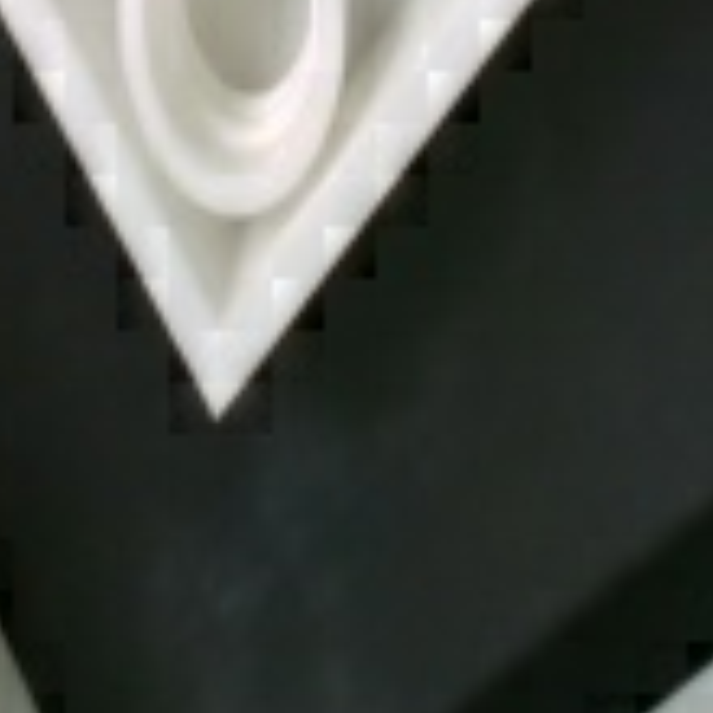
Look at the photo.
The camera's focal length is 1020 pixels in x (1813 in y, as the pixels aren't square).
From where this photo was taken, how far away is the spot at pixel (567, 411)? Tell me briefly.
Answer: 18.9 centimetres from the camera.
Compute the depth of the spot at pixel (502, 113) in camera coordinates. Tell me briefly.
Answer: It's about 17.6 centimetres away.
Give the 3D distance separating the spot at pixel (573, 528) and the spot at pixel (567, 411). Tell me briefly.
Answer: Estimated: 1.4 centimetres.
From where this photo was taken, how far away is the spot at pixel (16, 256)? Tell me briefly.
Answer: Maybe 18.2 centimetres.
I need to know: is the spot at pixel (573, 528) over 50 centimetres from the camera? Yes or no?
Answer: No.
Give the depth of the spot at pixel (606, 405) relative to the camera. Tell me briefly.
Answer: Looks like 18.9 centimetres.
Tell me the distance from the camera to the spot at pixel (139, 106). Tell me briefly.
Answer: Approximately 14.7 centimetres.
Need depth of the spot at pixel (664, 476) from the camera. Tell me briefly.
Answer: 19.2 centimetres or so.
